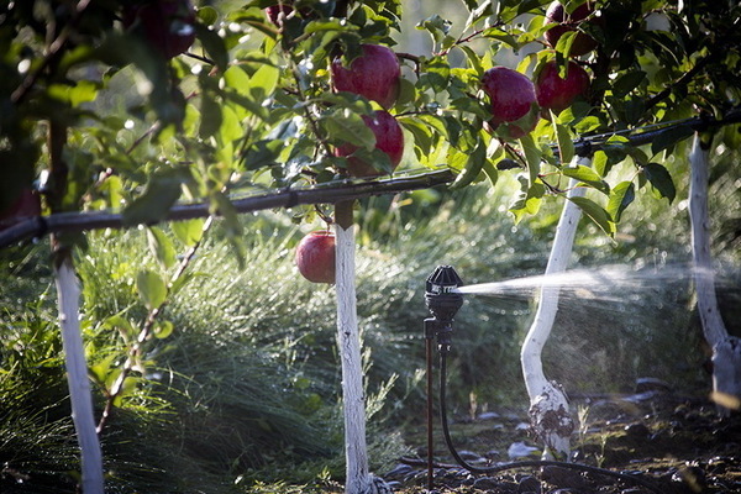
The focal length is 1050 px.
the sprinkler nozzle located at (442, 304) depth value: 1.29 metres
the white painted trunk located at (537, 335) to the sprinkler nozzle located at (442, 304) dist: 0.26 metres
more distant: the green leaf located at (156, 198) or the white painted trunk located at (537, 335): The white painted trunk
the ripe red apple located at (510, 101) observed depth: 1.18 metres
